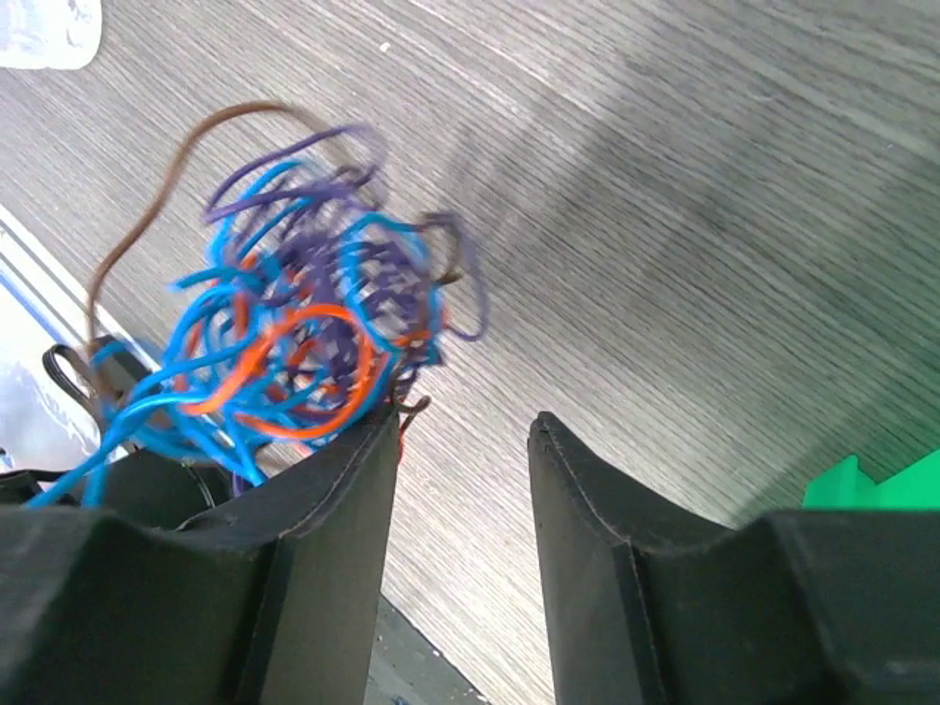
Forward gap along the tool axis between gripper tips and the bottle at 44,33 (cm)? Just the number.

16.4

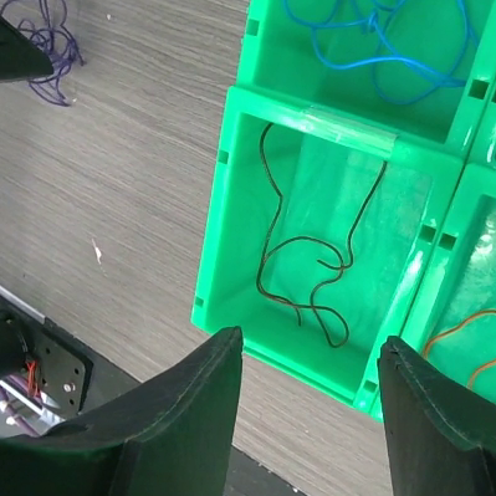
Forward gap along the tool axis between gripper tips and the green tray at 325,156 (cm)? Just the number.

17.7

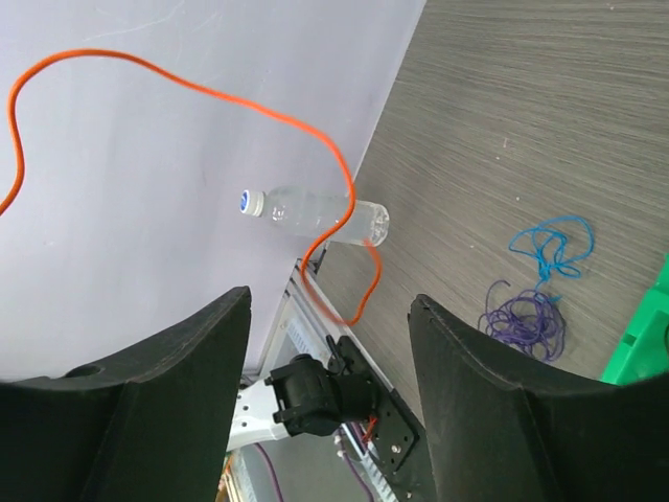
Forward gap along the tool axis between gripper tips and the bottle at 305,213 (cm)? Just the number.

29.1

